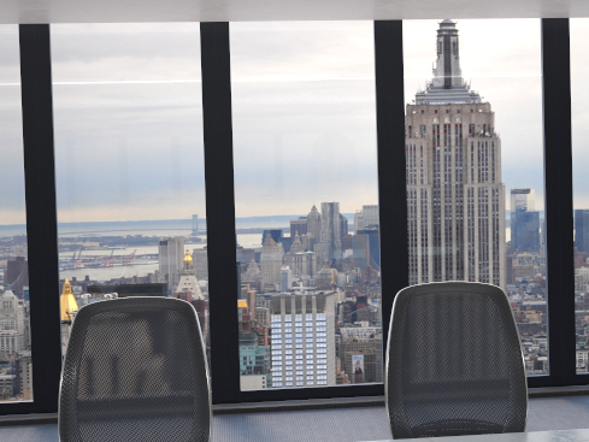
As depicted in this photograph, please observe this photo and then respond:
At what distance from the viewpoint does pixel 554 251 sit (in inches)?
284

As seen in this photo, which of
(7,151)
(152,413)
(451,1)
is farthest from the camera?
(7,151)

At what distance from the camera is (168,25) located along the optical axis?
23.0 ft

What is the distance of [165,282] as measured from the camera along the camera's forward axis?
279 inches

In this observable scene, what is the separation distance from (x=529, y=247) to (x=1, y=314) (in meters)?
3.52

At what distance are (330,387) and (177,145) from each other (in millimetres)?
1904

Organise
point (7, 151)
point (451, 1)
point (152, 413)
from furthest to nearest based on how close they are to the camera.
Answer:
point (7, 151)
point (451, 1)
point (152, 413)

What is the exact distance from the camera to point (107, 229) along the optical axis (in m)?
7.05

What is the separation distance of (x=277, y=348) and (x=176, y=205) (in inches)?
45.8

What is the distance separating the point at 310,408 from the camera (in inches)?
279

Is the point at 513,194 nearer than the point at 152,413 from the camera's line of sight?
No

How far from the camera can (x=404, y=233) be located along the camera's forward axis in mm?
7153

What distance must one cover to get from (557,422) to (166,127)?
3.11 m

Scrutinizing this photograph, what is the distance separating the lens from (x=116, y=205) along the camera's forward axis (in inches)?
278

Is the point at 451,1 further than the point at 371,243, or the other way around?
the point at 371,243

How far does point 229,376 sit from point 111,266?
106 cm

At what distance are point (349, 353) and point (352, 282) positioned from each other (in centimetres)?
48

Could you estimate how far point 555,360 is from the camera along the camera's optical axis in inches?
285

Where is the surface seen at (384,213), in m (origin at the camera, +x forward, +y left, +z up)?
(7.14, -0.61, 0.05)

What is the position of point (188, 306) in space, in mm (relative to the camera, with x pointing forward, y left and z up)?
(3585, 351, -284)

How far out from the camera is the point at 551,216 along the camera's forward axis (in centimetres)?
721

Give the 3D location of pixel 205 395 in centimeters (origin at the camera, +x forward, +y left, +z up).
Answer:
(348, 29, -56)

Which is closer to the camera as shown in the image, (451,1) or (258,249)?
(451,1)
